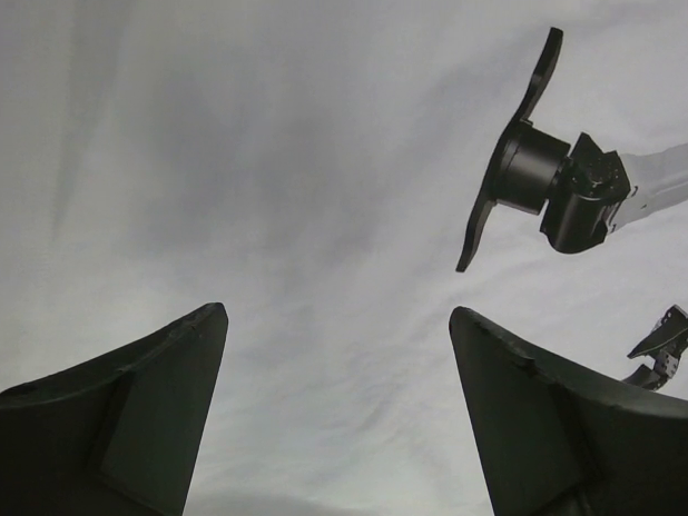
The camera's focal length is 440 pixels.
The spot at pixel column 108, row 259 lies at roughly 0.173 m from the camera.
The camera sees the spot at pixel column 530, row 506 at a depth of 0.090 m.
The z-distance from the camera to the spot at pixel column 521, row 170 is 0.219 m.
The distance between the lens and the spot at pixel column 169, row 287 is 0.185 m.
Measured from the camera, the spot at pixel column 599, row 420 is 0.066 m away.
